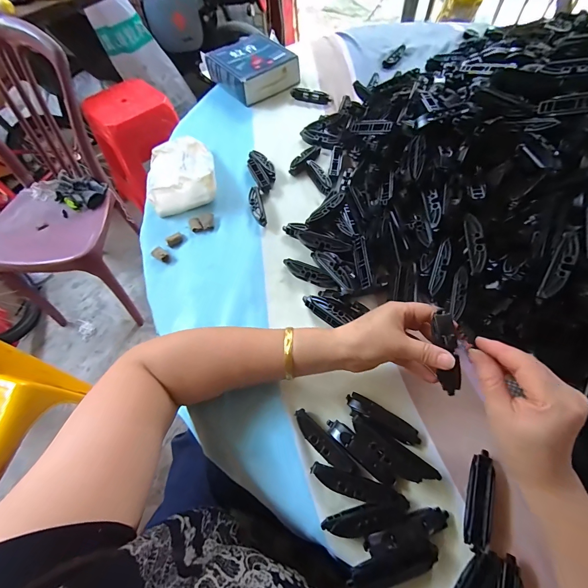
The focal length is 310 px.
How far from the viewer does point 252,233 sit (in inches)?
18.58

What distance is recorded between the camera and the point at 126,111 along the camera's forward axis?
52.01 inches

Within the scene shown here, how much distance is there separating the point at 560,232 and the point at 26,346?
1.806m

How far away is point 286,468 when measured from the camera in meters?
0.328

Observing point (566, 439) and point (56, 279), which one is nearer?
point (566, 439)

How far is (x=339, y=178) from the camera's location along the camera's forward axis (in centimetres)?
51.2

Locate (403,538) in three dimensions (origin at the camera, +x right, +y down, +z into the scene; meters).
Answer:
(0.095, 0.212, 0.273)

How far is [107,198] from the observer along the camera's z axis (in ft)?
3.672

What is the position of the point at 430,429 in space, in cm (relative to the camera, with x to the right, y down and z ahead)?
(14.9, 14.7, 34.2)

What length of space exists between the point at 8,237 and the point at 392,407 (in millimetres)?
1349

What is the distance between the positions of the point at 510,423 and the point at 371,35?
92.6cm

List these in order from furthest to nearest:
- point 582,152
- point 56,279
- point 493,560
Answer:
1. point 56,279
2. point 582,152
3. point 493,560

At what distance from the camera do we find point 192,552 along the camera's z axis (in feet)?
0.839

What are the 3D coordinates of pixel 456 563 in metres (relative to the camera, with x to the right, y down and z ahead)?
(0.143, 0.237, 0.277)

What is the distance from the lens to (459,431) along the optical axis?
1.071 feet

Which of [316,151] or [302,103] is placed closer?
[316,151]

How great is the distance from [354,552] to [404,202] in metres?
0.396

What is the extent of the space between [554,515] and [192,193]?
0.532 metres

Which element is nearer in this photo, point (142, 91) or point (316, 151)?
point (316, 151)

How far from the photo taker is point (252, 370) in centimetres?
30.5

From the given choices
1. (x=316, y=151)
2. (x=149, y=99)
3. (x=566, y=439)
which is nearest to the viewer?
(x=566, y=439)

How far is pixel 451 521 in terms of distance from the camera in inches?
11.50

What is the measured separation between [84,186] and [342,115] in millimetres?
968
